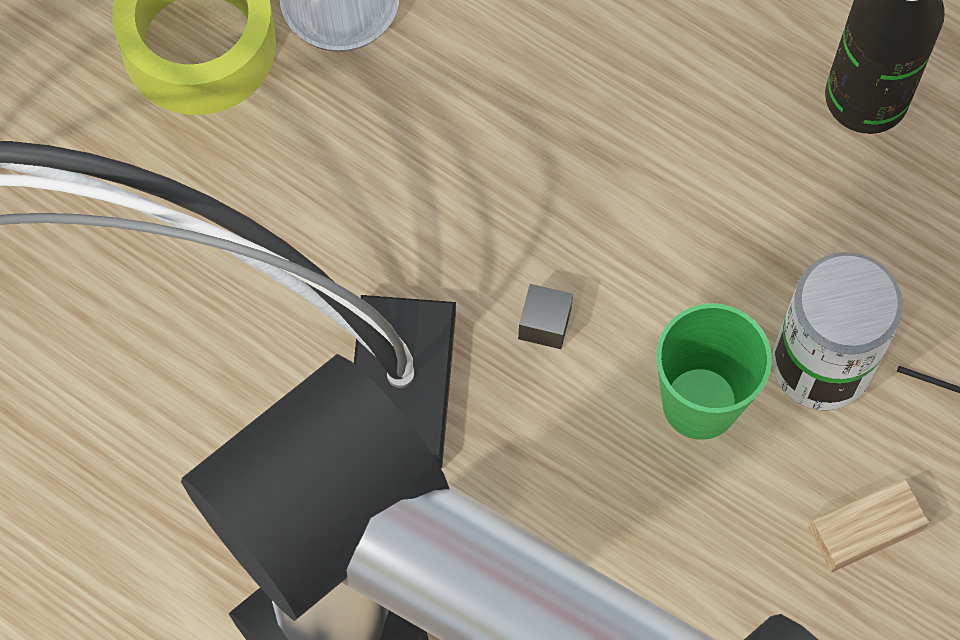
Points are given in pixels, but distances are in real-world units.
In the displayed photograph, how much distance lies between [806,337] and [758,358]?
1.80 inches

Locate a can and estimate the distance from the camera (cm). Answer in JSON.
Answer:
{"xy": [836, 330], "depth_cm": 144.5}

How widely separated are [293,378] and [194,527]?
117 millimetres

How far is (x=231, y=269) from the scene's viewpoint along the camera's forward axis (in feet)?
5.206

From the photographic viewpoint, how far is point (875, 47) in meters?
1.507

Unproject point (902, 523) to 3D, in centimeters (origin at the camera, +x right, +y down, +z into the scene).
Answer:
(26.6, 12.8, 150.8)

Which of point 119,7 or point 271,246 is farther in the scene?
point 119,7

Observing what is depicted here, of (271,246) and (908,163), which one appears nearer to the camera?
(271,246)

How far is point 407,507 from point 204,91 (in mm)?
616

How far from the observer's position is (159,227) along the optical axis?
1338 millimetres

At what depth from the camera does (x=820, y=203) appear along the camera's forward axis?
1.604 meters

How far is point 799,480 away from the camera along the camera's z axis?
154.0cm

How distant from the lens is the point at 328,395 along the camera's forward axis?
1.043 meters

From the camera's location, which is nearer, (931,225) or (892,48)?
(892,48)

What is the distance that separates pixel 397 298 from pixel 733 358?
220 mm

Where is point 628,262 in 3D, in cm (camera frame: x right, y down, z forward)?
(9.9, -3.8, 159.0)

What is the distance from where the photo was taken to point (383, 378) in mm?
1534

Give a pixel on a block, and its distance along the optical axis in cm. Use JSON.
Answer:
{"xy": [868, 525], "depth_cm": 150.7}

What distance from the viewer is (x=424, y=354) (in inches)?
60.63
